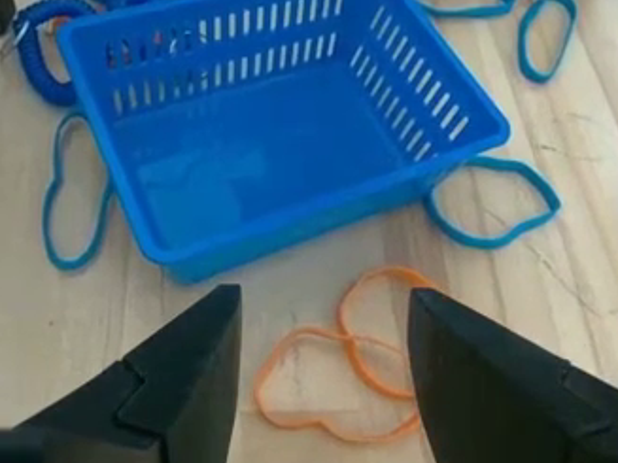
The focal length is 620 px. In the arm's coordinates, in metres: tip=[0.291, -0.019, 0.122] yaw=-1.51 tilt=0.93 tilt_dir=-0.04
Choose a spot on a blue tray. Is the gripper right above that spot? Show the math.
Blue tray: at (286, 102)
Spot straight below the gripper: (259, 452)
Gap right in the picture ≈ 0.010 m
Gap up in the picture ≈ 0.164 m
Picture right, in the arm's axes = (cos(yaw), sin(yaw)) = (cos(-1.51), sin(-1.51)) = (0.061, -0.998)
Picture up, in the arm's axes = (-sin(yaw), cos(yaw)) = (0.998, 0.061)
Move = gap right * picture right + gap up * picture up = 0.010 * (0.061, -0.998) + 0.164 * (0.998, 0.061) = (0.164, 0.000) m
Goal = tip + move = (0.291, -0.019) + (0.164, 0.000) = (0.455, -0.019) m
Length of the move = sqrt(0.164^2 + 0.000^2) = 0.164 m
Lined up (within 0.02 m)? 0.164 >= 0.02, so no
